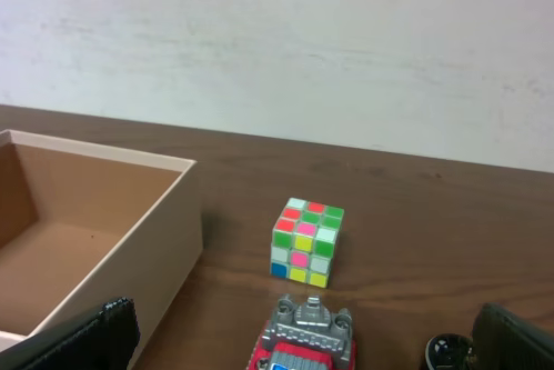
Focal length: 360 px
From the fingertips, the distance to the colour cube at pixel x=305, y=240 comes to 21.6 centimetres.
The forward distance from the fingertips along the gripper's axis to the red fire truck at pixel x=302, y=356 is 7.0 centimetres.
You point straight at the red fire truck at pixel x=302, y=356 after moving 0.1 centimetres right and 8.8 centimetres down.
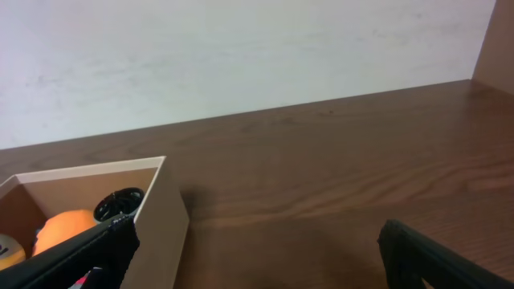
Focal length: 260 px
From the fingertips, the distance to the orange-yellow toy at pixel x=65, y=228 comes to 26.5 centimetres.
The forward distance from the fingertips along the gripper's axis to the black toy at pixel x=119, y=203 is 14.2 centimetres.
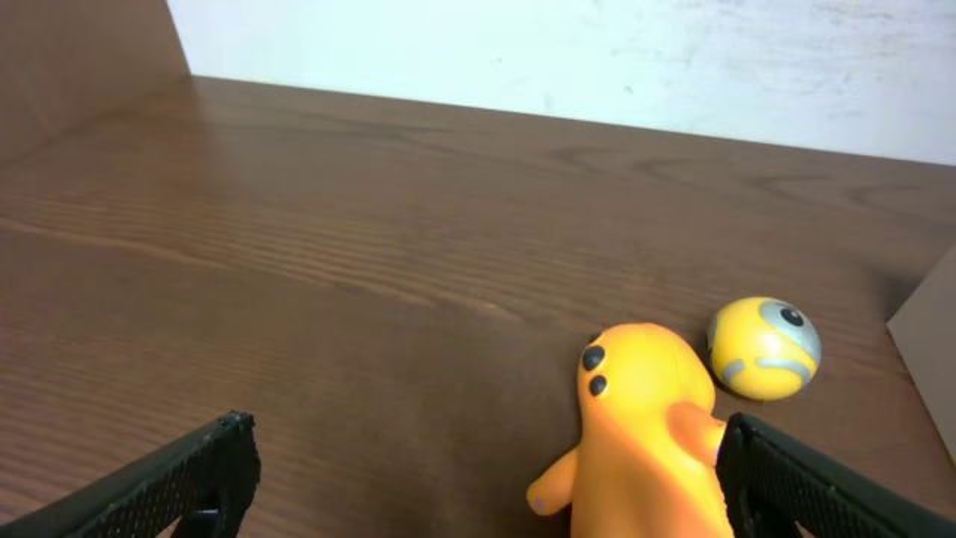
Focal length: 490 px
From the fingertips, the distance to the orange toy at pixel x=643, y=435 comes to 12.5 centimetres.
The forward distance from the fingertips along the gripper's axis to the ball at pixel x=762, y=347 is 13.9 centimetres.
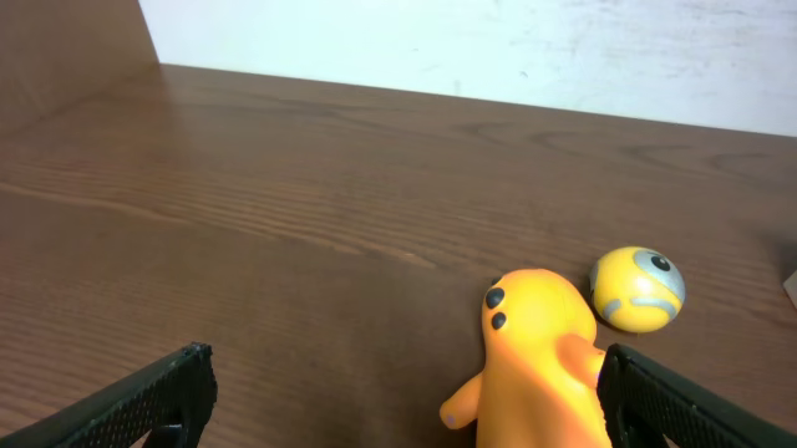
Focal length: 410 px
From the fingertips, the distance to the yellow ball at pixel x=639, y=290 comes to 21.8 centimetres.
